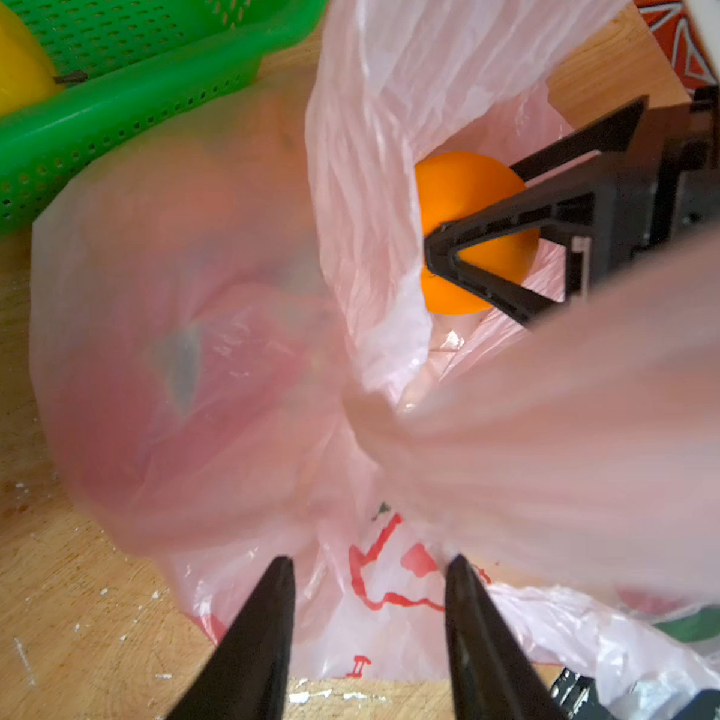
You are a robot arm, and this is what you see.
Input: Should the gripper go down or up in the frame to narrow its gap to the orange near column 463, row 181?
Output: Up.
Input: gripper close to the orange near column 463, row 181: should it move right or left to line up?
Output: Right.
